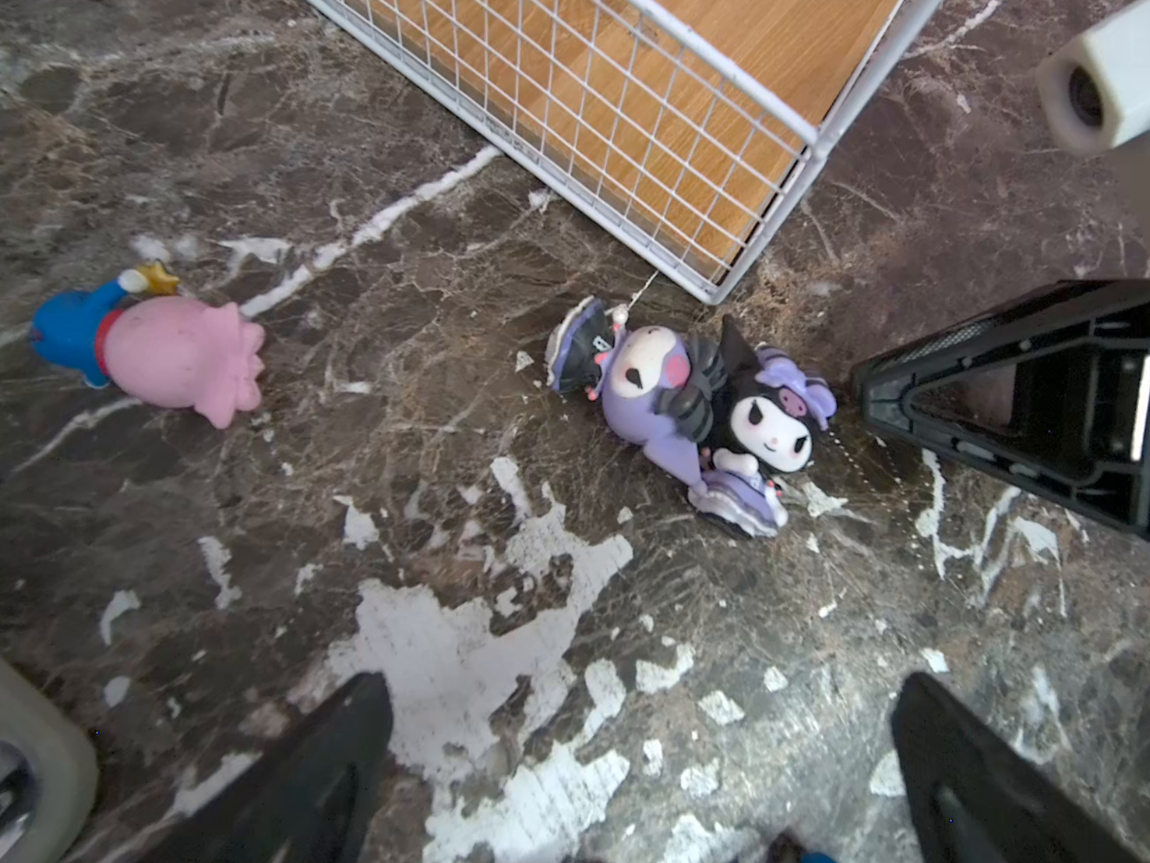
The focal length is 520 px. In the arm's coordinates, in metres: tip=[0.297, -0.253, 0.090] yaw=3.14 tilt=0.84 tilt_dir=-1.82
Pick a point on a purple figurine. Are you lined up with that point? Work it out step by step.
Purple figurine: at (774, 403)
Going straight down, the gripper lands at: (577, 656)
Error right in the image ≈ 0.055 m
Error up in the image ≈ 0.071 m
Image right, in the arm's axes = (cos(yaw), sin(yaw)) = (cos(3.14), sin(3.14)) = (-1.000, 0.002)
Image up, in the arm's axes = (-sin(yaw), cos(yaw)) = (-0.002, -1.000)
Move = error right · image right + error up · image up = 0.055 · (-1.000, 0.002) + 0.071 · (-0.002, -1.000) = (-0.055, -0.071) m
Target = tip + move = (0.297, -0.253) + (-0.055, -0.071) = (0.242, -0.324) m
Length of the move = √((-0.055)² + (-0.071)²) = 0.090 m
Lined up (within 0.02 m)? 0.090 ≥ 0.02, so no
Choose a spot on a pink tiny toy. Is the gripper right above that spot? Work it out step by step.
Pink tiny toy: at (176, 348)
Going straight down, the gripper lands at: (577, 656)
Error right in the image ≈ -0.114 m
Error up in the image ≈ 0.076 m
Image right, in the arm's axes = (cos(yaw), sin(yaw)) = (cos(3.14), sin(3.14)) = (-1.000, 0.002)
Image up, in the arm's axes = (-sin(yaw), cos(yaw)) = (-0.002, -1.000)
Move = error right · image right + error up · image up = -0.114 · (-1.000, 0.002) + 0.076 · (-0.002, -1.000) = (0.114, -0.076) m
Target = tip + move = (0.297, -0.253) + (0.114, -0.076) = (0.411, -0.329) m
Length of the move = √(0.114² + (-0.076)²) = 0.137 m
Lined up (within 0.02 m)? 0.137 ≥ 0.02, so no
